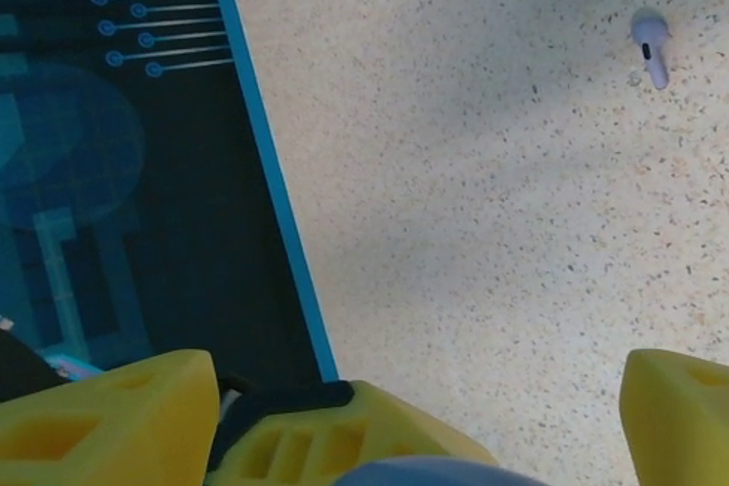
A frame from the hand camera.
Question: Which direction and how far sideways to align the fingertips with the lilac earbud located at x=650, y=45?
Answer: Probably 10.5 centimeters to the right.

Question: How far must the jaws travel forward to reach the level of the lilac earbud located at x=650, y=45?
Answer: About 18.7 centimeters, forward only.

